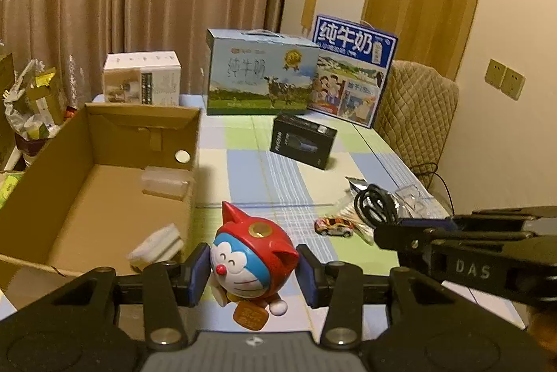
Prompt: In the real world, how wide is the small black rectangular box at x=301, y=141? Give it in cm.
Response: 8.7 centimetres

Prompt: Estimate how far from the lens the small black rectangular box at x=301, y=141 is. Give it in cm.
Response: 59.3 centimetres

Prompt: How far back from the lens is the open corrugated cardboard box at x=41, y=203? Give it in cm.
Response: 31.7 centimetres

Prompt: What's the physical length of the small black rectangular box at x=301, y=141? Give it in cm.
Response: 12.6 centimetres

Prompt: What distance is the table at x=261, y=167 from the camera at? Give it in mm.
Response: 583 millimetres

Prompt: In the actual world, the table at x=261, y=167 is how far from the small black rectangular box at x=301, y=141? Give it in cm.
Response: 9.7 centimetres

